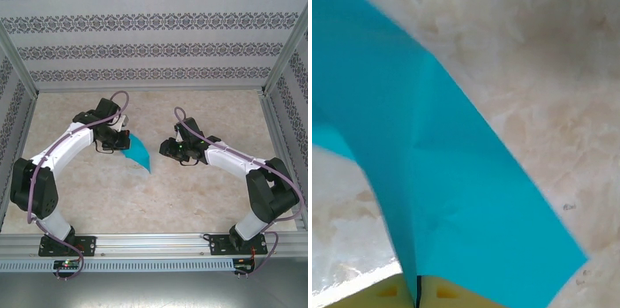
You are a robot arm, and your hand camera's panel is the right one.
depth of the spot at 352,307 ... 69 millimetres
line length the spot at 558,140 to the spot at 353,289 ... 194 millimetres
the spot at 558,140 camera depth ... 294 millimetres
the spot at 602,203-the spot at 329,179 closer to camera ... the spot at 329,179
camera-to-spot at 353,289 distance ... 218 millimetres
